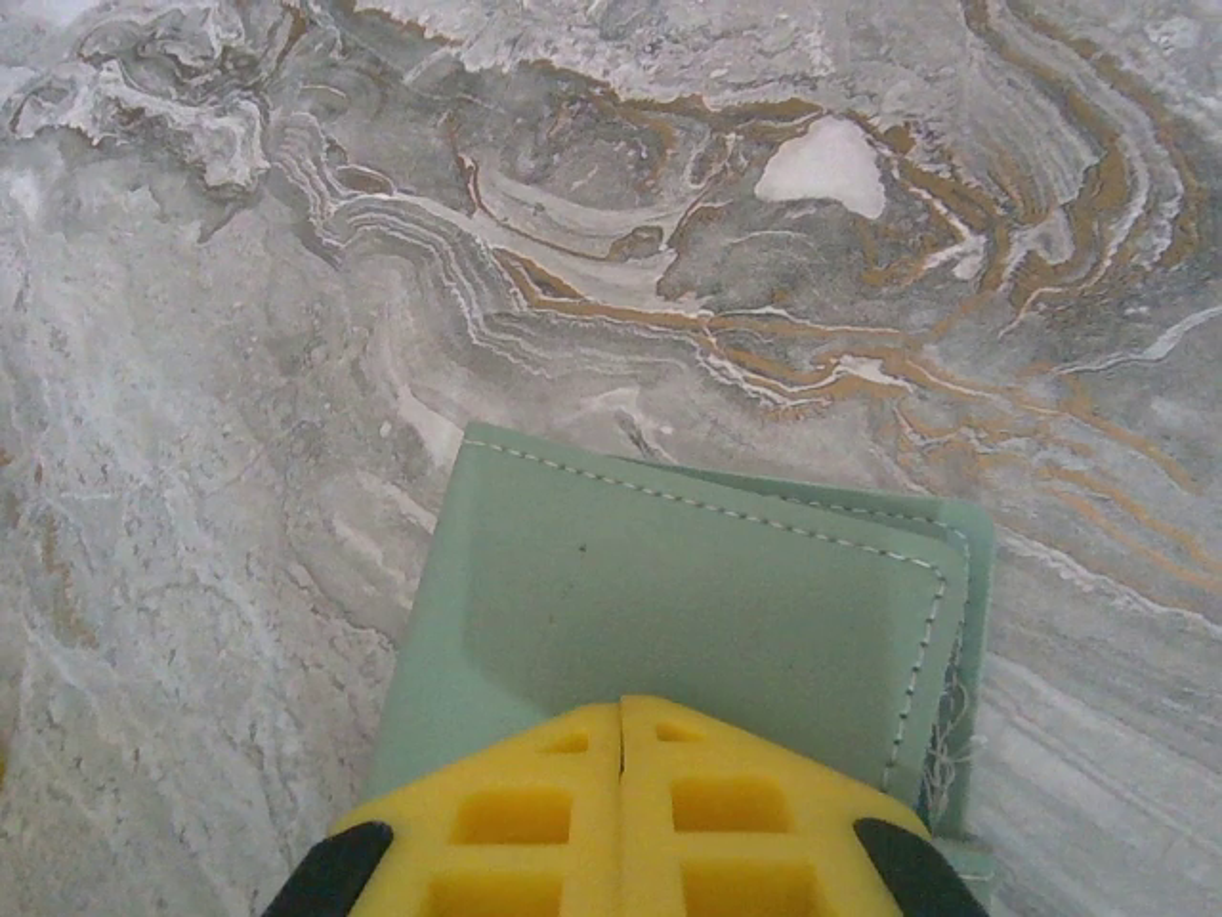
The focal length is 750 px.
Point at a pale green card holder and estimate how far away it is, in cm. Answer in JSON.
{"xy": [804, 612], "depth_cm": 8.8}
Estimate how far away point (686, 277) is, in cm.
13.1
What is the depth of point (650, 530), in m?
0.096
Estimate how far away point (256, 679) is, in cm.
13.4
